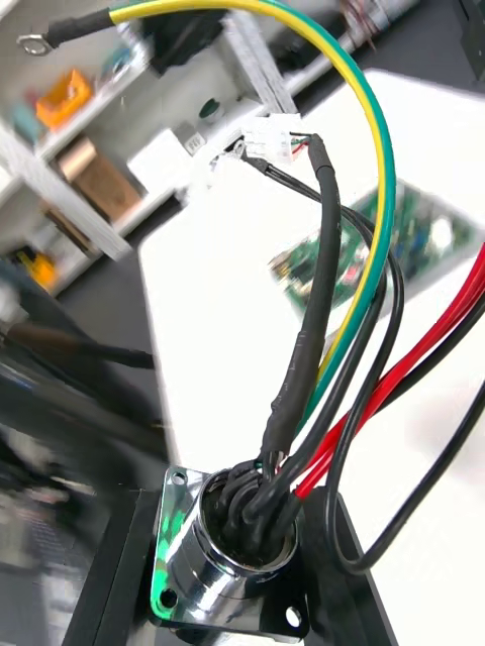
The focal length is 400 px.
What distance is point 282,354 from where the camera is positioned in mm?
605

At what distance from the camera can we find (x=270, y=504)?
3.50 inches

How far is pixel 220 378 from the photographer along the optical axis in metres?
0.644

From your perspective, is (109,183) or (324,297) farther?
(109,183)

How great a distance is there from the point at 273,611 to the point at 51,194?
8.720ft

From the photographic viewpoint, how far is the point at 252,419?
1.858ft

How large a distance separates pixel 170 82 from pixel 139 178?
64.4 centimetres

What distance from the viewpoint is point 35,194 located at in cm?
244.0

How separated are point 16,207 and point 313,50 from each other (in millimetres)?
2176

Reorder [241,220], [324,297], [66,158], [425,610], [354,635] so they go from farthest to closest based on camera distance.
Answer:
[66,158] > [241,220] > [425,610] > [324,297] > [354,635]

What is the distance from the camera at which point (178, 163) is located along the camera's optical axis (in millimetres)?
2557

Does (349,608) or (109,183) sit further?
(109,183)

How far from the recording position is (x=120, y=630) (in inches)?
2.91

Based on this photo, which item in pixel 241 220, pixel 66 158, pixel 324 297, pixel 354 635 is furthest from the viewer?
pixel 66 158

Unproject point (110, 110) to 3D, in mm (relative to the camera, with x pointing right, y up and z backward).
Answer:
(-815, 1343, -2494)

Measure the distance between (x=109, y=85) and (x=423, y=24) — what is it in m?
1.883

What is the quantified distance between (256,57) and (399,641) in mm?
2700

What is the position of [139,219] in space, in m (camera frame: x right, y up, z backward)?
(-0.655, 0.676, -2.617)

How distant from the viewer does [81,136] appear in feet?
7.997

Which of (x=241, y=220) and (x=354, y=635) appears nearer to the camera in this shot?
(x=354, y=635)

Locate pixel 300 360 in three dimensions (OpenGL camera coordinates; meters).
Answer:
(0.015, -0.009, -0.096)

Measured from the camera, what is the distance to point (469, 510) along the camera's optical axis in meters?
0.380

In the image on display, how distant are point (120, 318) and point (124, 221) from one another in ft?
2.560
